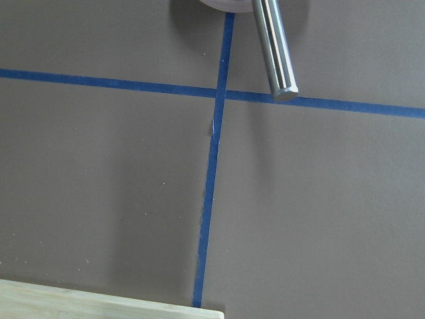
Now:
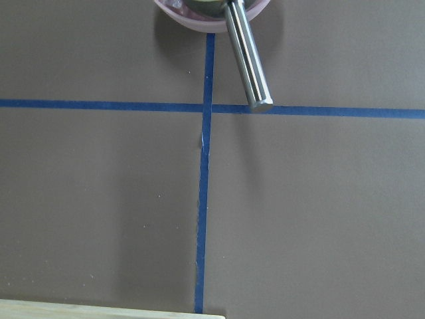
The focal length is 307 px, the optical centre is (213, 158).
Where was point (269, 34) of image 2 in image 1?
[293, 19]
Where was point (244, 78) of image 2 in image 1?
[268, 63]
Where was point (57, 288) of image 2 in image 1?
[51, 271]
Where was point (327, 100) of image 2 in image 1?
[348, 94]
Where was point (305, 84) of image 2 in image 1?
[327, 75]
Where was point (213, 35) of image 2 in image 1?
[233, 15]
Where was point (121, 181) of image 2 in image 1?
[125, 165]
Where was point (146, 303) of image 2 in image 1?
[142, 293]
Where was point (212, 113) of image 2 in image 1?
[226, 99]
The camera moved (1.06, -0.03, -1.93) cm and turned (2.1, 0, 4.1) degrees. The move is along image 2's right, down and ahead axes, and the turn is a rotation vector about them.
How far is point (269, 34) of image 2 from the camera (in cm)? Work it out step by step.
Same point in image 1: (293, 19)
Lens distortion: small
Corrected for the turn = (293, 19) rotated by (-2.1, 0, -4.1) degrees = (282, 27)
Parallax in x = 282 - 269 = 13 px
Pixels from centre = 282 - 213 = 69 px
Depth = (focal length * move right - pixels from centre * move ahead) / parallax = (307 * 1.06 - 69 * (-1.93)) / 13 = (325.42 - (-133.17)) / 13 = 458.59 / 13 = 35.3 cm
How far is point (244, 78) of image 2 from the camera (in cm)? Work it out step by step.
Same point in image 1: (268, 63)
Lens distortion: small
Corrected for the turn = (268, 63) rotated by (-2.1, 0, -4.1) degrees = (261, 72)
Parallax in x = 261 - 244 = 17 px
Pixels from centre = 261 - 213 = 48 px
Depth = (focal length * move right - pixels from centre * move ahead) / parallax = (307 * 1.06 - 48 * (-1.93)) / 17 = (325.42 - (-92.64)) / 17 = 418.06 / 17 = 24.6 cm
